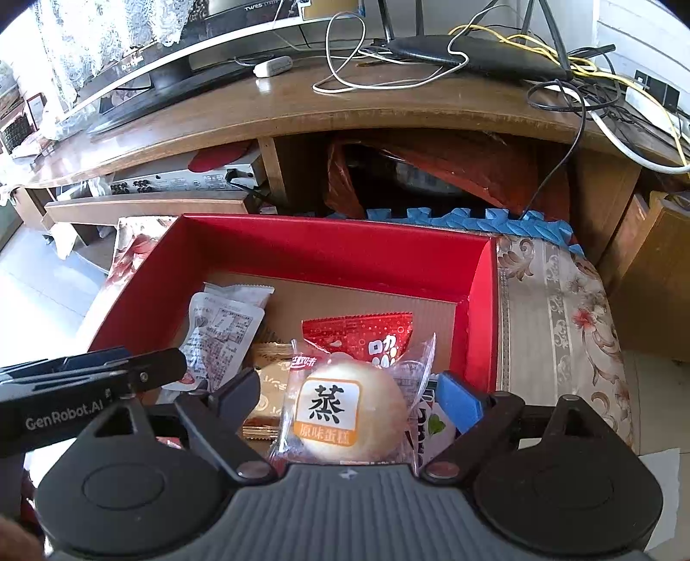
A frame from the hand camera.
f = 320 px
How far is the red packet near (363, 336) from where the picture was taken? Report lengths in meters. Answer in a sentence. From where the picture was taken, the red packet near (363, 336) is about 0.229 m away.
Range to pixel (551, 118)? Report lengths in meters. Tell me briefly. The depth of pixel (551, 118) is 0.208 m.
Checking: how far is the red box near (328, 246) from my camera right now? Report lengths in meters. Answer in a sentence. From the viewpoint of this photo, the red box near (328, 246) is 0.258 m away.
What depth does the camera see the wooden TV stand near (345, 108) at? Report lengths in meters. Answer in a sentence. The scene depth at the wooden TV stand near (345, 108) is 0.241 m.
